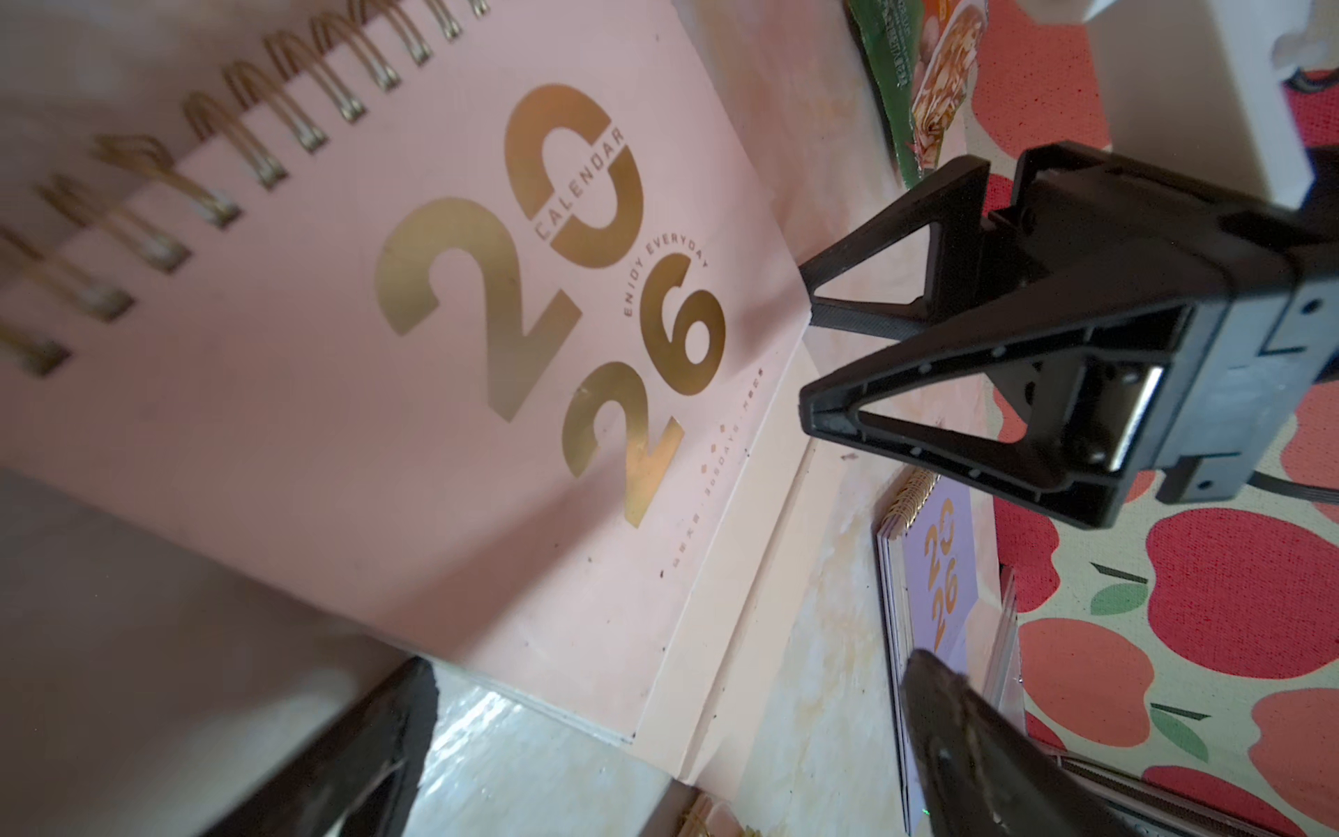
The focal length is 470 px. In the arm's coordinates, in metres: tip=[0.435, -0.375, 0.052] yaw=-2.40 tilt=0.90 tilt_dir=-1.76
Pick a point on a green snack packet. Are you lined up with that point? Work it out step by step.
Green snack packet: pixel (920, 81)
Where the gripper would land if it went straight down: (587, 635)
Offset right in the picture: about 0.213 m
Offset up in the picture: about 0.221 m
Picture right, in the arm's axes = (cos(yaw), sin(yaw)) = (cos(-2.40), sin(-2.40)) = (-0.737, -0.675)
Picture up, in the arm's axes = (-sin(yaw), cos(yaw)) = (0.675, -0.737)
Move = offset right * picture right + offset up * picture up = 0.213 * (-0.737, -0.675) + 0.221 * (0.675, -0.737) = (-0.008, -0.307) m
Target = tip + move = (0.435, -0.375) + (-0.008, -0.307) = (0.427, -0.682) m
Distance to move = sqrt((-0.008)^2 + (-0.307)^2) = 0.307 m
Lined up (within 0.02 m)? 0.307 >= 0.02, so no
